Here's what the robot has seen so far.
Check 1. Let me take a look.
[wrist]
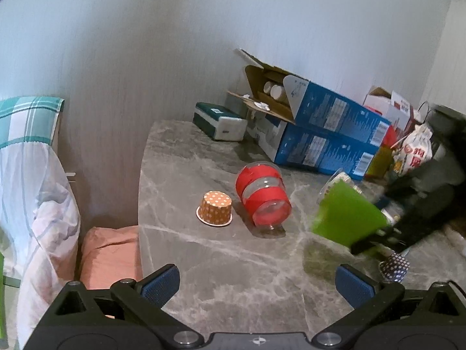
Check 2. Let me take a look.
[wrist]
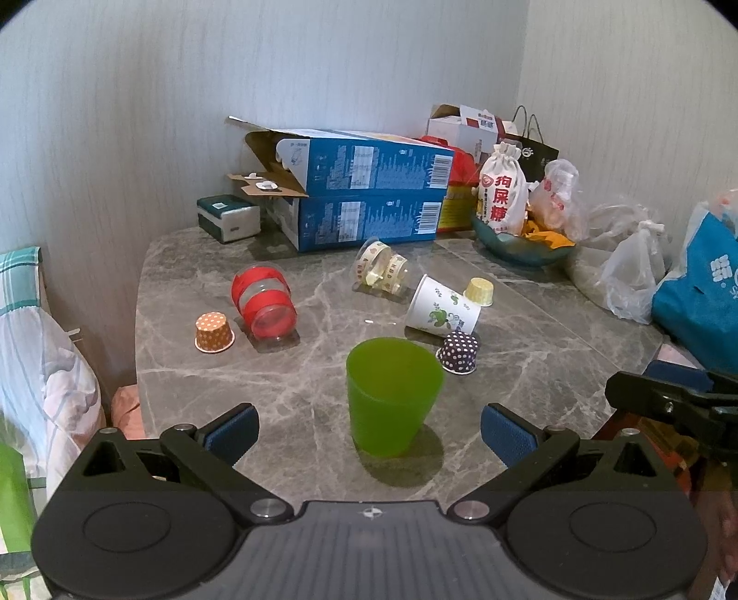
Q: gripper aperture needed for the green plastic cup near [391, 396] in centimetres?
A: Something like 6.5 centimetres.
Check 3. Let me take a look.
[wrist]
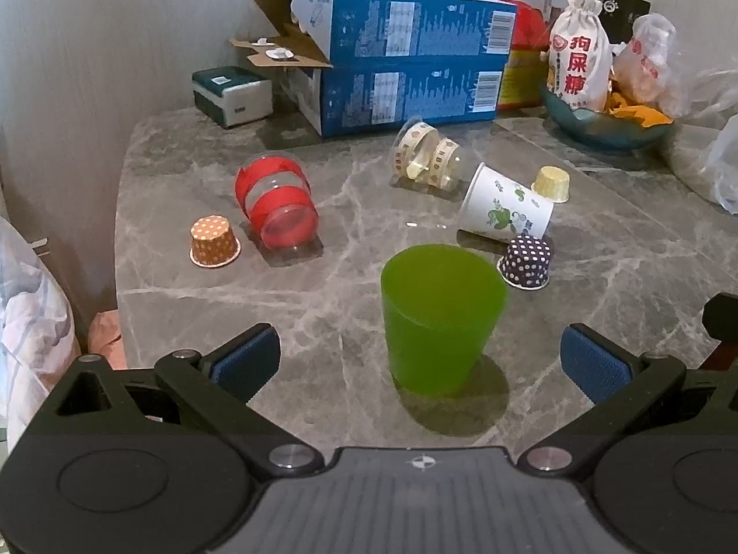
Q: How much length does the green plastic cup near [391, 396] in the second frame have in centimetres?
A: Best guess, 9.9 centimetres.
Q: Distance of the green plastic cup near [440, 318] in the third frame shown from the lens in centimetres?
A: Looks like 23.0 centimetres.
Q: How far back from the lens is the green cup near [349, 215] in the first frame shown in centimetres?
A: Roughly 25.5 centimetres.
